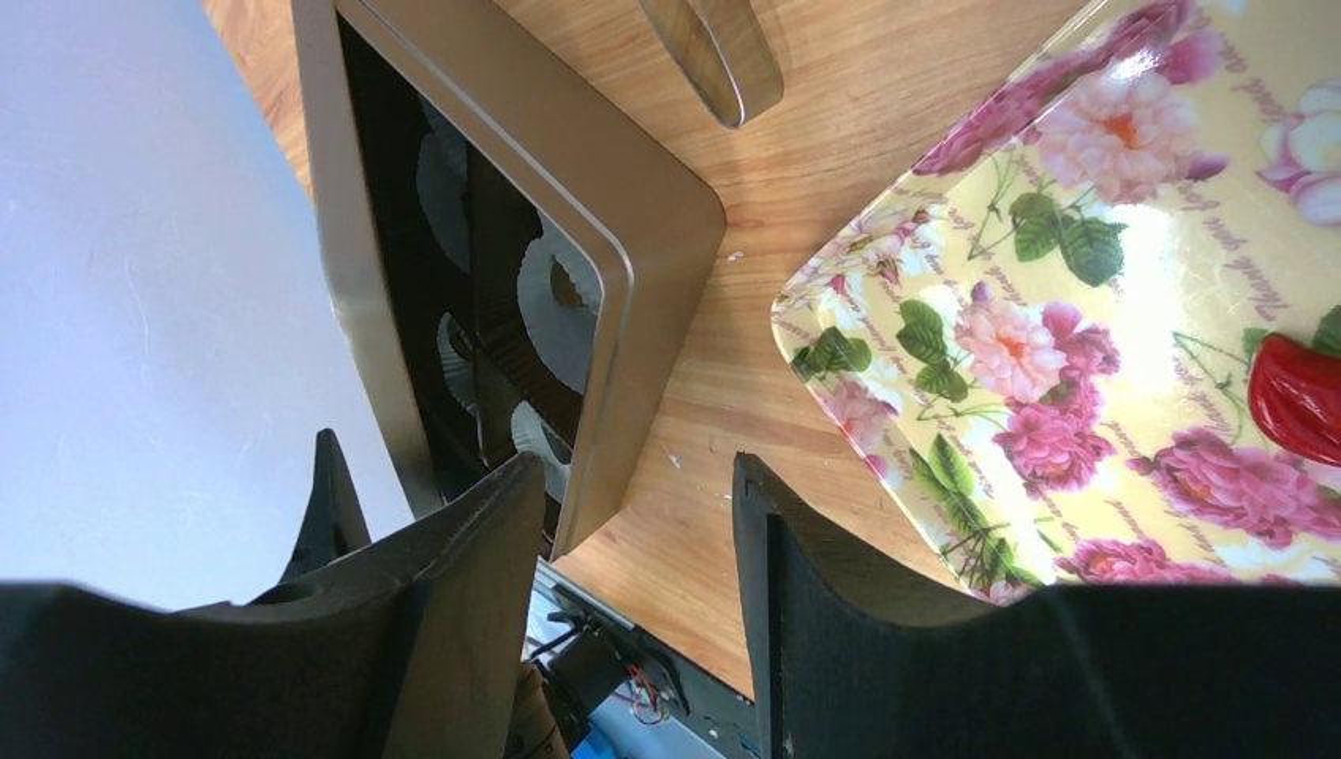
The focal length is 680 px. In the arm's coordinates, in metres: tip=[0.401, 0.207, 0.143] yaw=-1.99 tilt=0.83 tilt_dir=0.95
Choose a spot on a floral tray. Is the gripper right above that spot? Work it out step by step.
Floral tray: pixel (1027, 320)
Where the gripper would land: (921, 270)
Offset right in the picture ~ 0.034 m
Offset up in the picture ~ 0.000 m
Picture right, in the arm's axes = (cos(yaw), sin(yaw)) = (cos(-1.99), sin(-1.99)) = (-0.407, -0.913)
Picture up, in the arm's axes = (-sin(yaw), cos(yaw)) = (0.913, -0.407)
Move = offset right * picture right + offset up * picture up = 0.034 * (-0.407, -0.913) + 0.000 * (0.913, -0.407) = (-0.014, -0.031) m
Target = tip + move = (0.401, 0.207) + (-0.014, -0.031) = (0.387, 0.176) m
Distance to move = sqrt((-0.014)**2 + (-0.031)**2) = 0.034 m
Lined up (within 0.02 m)? 0.034 >= 0.02, so no
